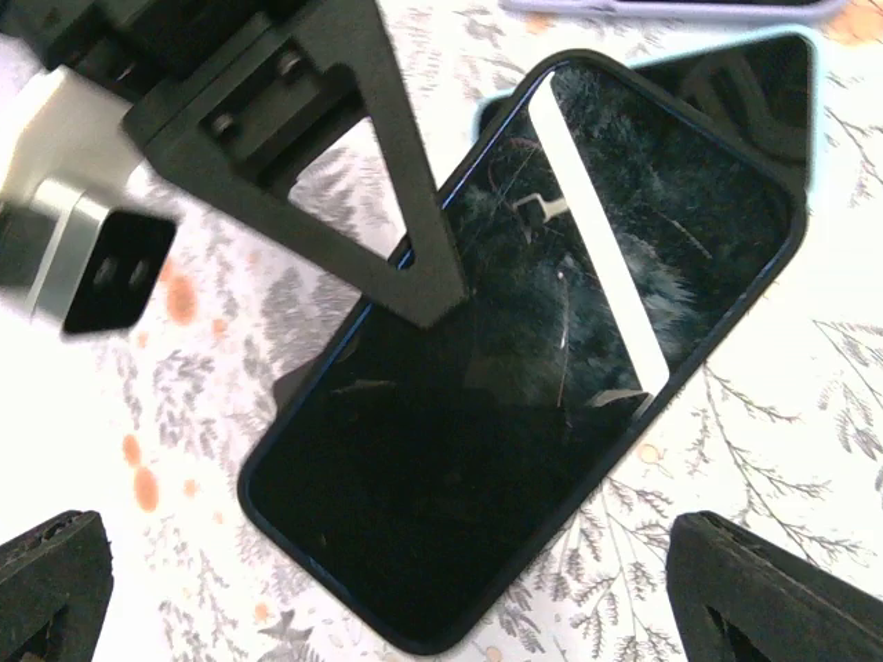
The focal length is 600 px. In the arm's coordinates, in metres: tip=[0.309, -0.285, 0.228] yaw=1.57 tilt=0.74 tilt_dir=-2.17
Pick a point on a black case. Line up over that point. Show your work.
Black case: pixel (723, 324)
Where the gripper would land: (550, 457)
Error right in the picture ≈ 0.035 m
Error up in the picture ≈ 0.032 m
Picture right, in the arm's axes = (cos(yaw), sin(yaw)) = (cos(1.57), sin(1.57)) = (0.001, 1.000)
Picture up, in the arm's axes = (-sin(yaw), cos(yaw)) = (-1.000, 0.001)
Move = error right × picture right + error up × picture up = 0.035 × (0.001, 1.000) + 0.032 × (-1.000, 0.001) = (-0.032, 0.035) m
Goal = tip + move = (0.309, -0.285) + (-0.032, 0.035) = (0.277, -0.250) m
Length of the move = √((-0.032)² + 0.035²) = 0.047 m
Lined up already (within 0.02 m)? 0.047 ≥ 0.02, so no
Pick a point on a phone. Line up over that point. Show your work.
Phone: pixel (455, 426)
Where the gripper would land: (550, 457)
Error right in the picture ≈ -0.021 m
Error up in the picture ≈ 0.007 m
Picture right, in the arm's axes = (cos(yaw), sin(yaw)) = (cos(1.57), sin(1.57)) = (0.001, 1.000)
Picture up, in the arm's axes = (-sin(yaw), cos(yaw)) = (-1.000, 0.001)
Move = error right × picture right + error up × picture up = -0.021 × (0.001, 1.000) + 0.007 × (-1.000, 0.001) = (-0.007, -0.021) m
Goal = tip + move = (0.309, -0.285) + (-0.007, -0.021) = (0.302, -0.306) m
Length of the move = √((-0.007)² + (-0.021)²) = 0.022 m
Lined up already (within 0.02 m)? 0.022 ≥ 0.02, so no
